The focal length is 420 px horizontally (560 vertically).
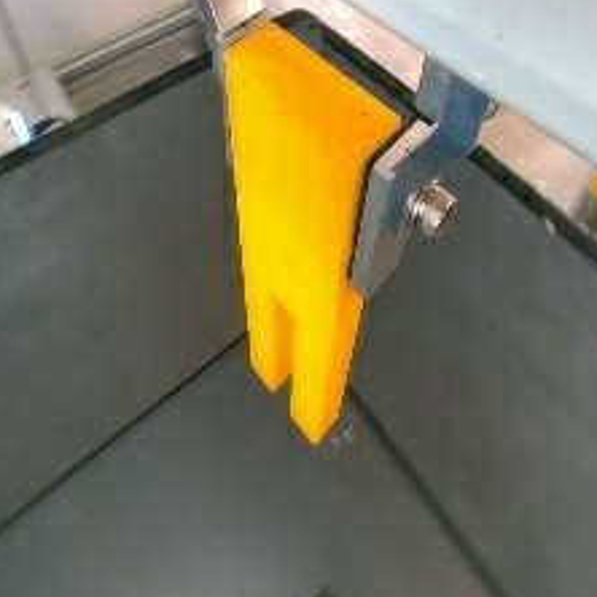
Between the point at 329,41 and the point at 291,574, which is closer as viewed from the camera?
the point at 291,574

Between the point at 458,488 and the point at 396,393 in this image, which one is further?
the point at 396,393

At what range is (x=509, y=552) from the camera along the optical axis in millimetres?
354

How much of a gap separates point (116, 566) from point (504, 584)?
1.084 ft

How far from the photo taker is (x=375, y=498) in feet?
1.305

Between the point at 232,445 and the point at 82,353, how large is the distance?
6.27 inches

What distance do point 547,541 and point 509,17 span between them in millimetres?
368

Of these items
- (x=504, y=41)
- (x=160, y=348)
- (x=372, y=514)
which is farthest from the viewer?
(x=160, y=348)

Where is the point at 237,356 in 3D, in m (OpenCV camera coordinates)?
(-0.067, 0.048, 0.463)

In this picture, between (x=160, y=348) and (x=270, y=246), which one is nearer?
(x=270, y=246)

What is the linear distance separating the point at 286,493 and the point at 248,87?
0.331 meters

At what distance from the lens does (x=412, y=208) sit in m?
0.105

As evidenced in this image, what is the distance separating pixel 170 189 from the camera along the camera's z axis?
420 mm

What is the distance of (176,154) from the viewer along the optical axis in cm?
42.1

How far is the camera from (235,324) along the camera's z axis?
46.3 centimetres

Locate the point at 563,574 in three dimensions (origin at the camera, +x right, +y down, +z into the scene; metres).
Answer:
(0.205, 0.160, 0.335)

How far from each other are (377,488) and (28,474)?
0.327m

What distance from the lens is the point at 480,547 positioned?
0.366 metres

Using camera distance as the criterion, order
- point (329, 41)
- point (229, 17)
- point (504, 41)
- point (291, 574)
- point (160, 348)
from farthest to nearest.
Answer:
point (329, 41) > point (160, 348) > point (291, 574) > point (229, 17) > point (504, 41)

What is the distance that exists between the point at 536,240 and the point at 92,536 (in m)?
0.435

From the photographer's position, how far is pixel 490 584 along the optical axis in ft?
1.195

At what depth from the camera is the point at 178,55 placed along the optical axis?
34.45 inches

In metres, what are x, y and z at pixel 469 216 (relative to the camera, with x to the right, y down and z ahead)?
(0.154, -0.056, 0.386)
